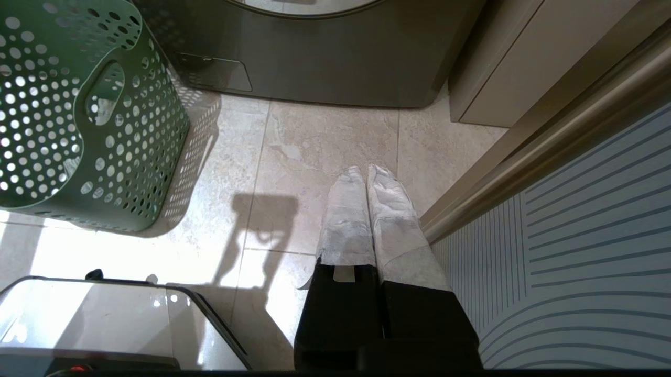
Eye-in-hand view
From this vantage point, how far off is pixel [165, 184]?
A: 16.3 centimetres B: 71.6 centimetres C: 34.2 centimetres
B
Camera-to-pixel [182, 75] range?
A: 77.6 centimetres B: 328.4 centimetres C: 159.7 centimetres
A
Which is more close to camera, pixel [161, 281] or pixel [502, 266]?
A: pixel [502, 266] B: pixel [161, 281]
A
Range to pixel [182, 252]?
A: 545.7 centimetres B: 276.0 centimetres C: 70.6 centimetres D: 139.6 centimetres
C
